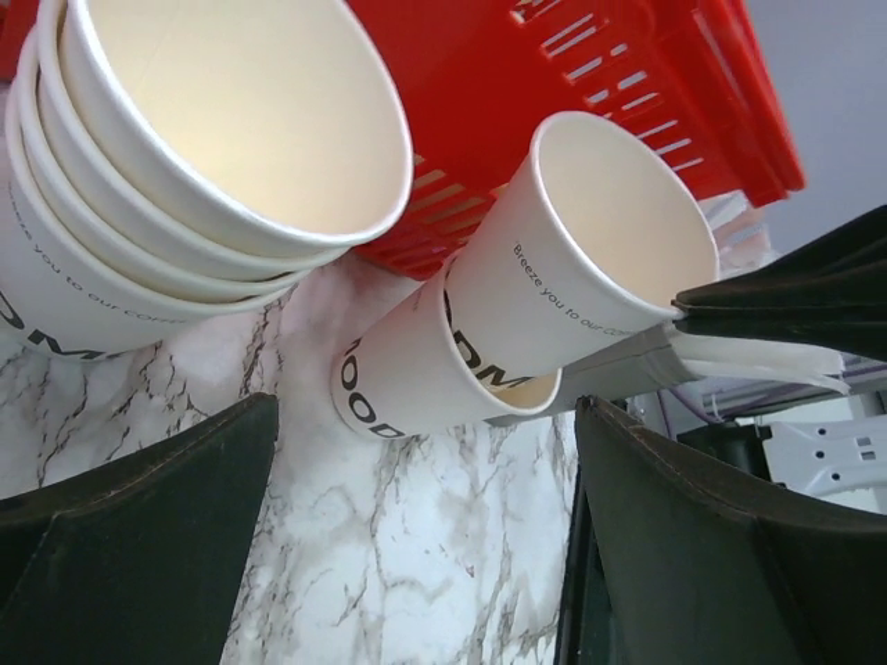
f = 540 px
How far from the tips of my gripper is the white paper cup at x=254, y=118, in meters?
0.110 meters

